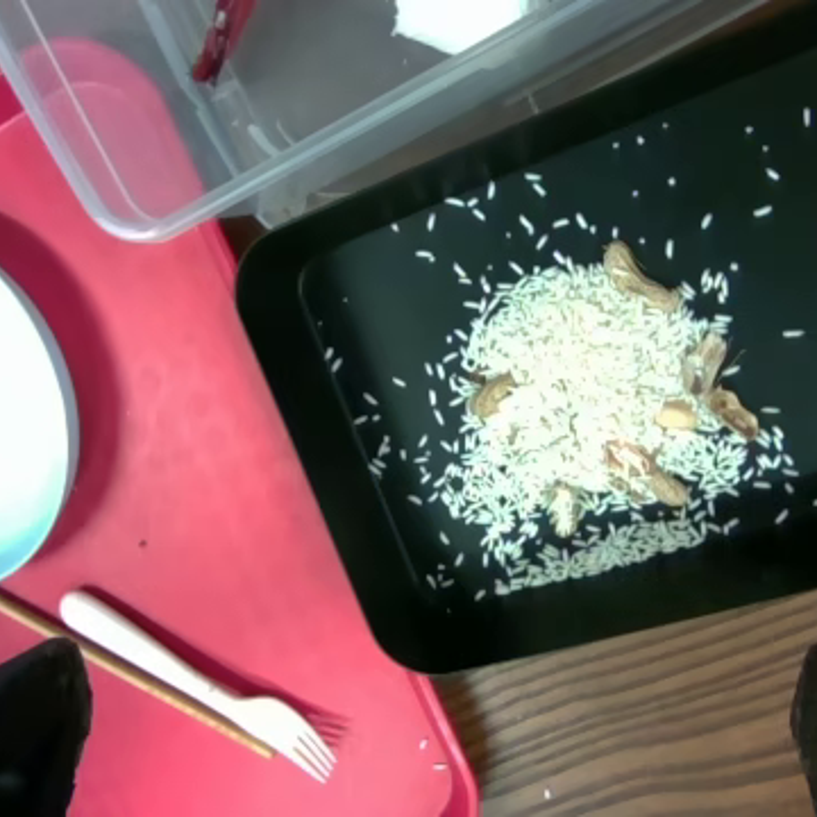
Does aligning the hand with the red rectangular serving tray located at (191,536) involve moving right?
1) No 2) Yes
1

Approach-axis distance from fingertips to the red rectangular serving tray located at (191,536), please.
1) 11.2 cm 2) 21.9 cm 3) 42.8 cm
2

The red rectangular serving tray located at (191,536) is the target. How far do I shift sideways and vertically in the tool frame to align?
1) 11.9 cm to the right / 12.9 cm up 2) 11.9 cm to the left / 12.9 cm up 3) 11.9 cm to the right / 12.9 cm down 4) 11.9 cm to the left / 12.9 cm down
4

